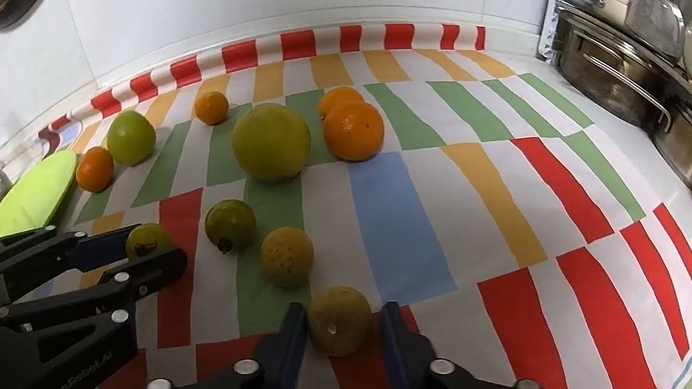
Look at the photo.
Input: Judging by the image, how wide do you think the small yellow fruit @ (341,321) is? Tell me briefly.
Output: Close to 26 mm.
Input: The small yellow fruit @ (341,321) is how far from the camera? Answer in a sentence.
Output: It's roughly 109 mm from the lens.
